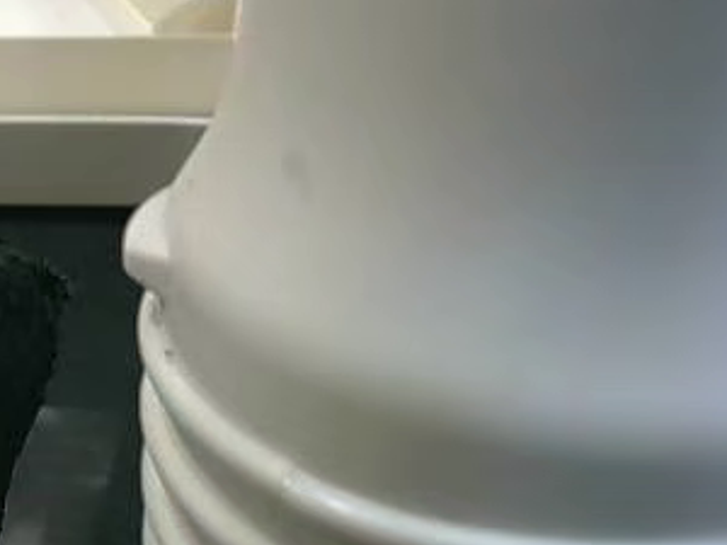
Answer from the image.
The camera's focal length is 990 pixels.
In camera coordinates, the spot at <427, 459> has a depth of 58 mm.
Comparing the spot at <10, 289> and the spot at <442, 502>, the more distant object is the spot at <10, 289>.
The real-world distance between the spot at <495, 505> and the spot at <427, 459> is approximately 5 mm.
The distance between the lens and the spot at <495, 505> is 58 mm.
The distance between the lens and the spot at <529, 475> is 58 mm.
Comparing the spot at <1, 357> and the spot at <447, 468>, the more distant object is the spot at <1, 357>.
Going straight from the spot at <447, 468> to the spot at <442, 502> covers 2 mm.
